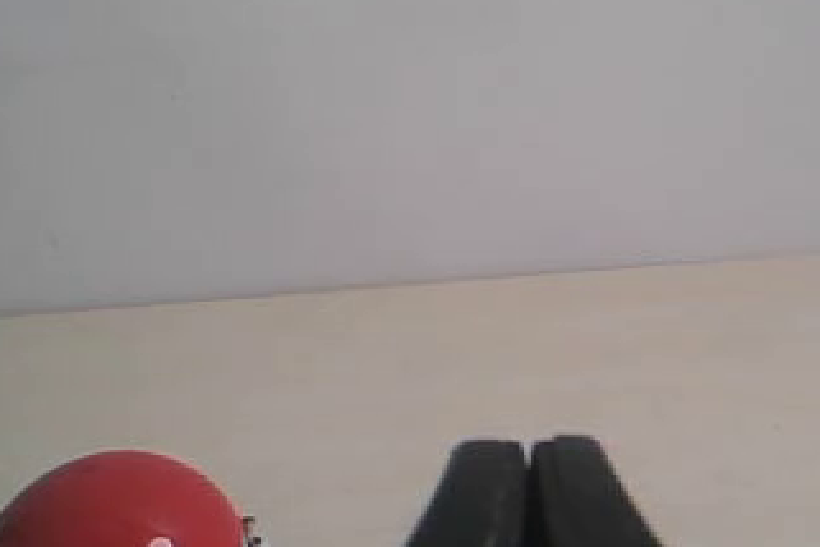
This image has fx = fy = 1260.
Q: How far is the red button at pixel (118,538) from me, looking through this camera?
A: 41.3 cm.
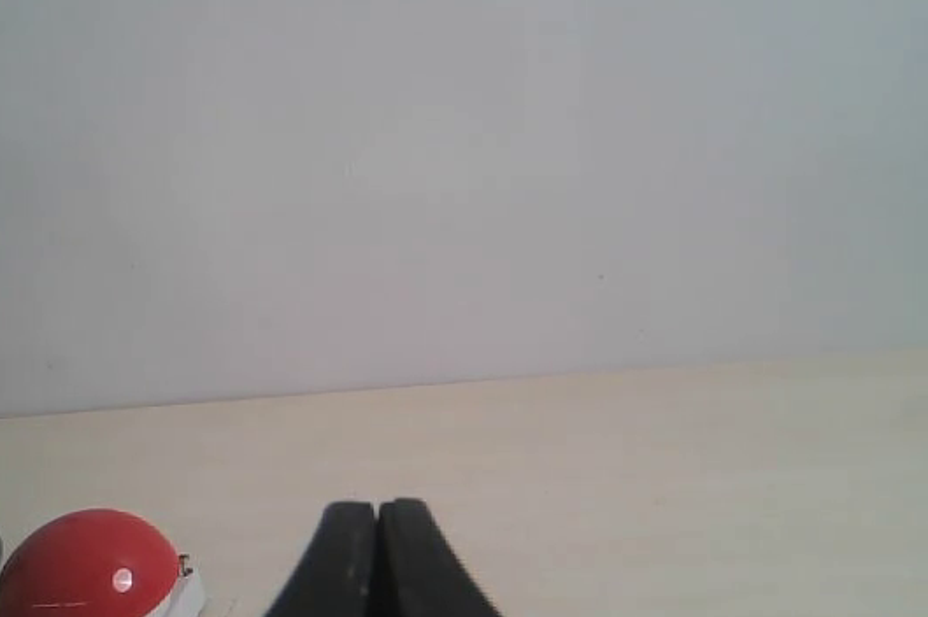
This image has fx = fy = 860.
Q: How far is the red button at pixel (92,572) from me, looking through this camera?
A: 41.2 cm.
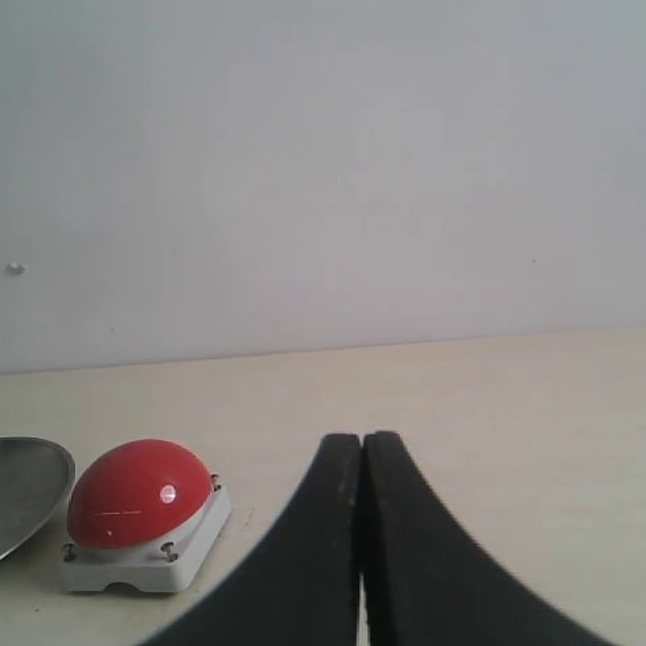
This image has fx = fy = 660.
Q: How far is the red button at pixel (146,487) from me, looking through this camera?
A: 41.2 cm.
